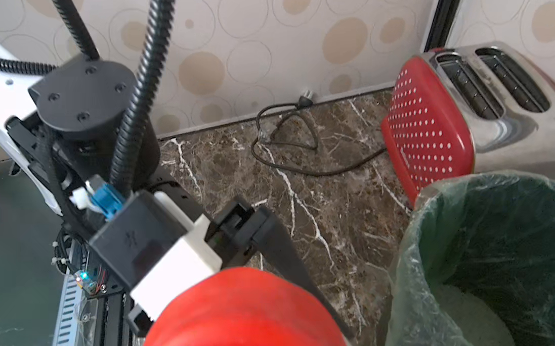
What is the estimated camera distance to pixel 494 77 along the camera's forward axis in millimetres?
544

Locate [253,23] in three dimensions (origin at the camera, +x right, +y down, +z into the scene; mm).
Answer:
(-54, -290, 718)

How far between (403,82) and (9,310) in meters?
0.780

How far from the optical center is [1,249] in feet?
1.994

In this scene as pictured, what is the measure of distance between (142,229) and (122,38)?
2.152ft

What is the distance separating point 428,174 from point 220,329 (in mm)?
559

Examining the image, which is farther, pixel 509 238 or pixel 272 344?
pixel 509 238

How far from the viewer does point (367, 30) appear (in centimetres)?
80.0

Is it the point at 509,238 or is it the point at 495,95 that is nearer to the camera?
the point at 509,238

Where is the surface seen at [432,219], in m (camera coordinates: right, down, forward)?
(0.149, 0.043, 0.352)

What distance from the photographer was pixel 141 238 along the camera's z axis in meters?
0.128

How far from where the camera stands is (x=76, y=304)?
539mm

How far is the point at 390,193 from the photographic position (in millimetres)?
663

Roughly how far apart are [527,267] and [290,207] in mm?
350

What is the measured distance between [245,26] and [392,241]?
1.605 feet

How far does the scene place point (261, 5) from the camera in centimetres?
69.7

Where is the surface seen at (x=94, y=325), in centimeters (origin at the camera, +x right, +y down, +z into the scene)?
(-30.1, 23.4, 51.9)

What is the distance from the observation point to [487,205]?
15.36 inches

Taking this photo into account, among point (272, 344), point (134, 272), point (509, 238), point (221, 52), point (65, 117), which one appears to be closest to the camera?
point (272, 344)

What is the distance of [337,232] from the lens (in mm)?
615

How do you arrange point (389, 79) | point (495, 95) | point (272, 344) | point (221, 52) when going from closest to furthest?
1. point (272, 344)
2. point (495, 95)
3. point (221, 52)
4. point (389, 79)

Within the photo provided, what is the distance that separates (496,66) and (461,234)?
286 millimetres

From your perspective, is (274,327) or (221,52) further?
(221,52)
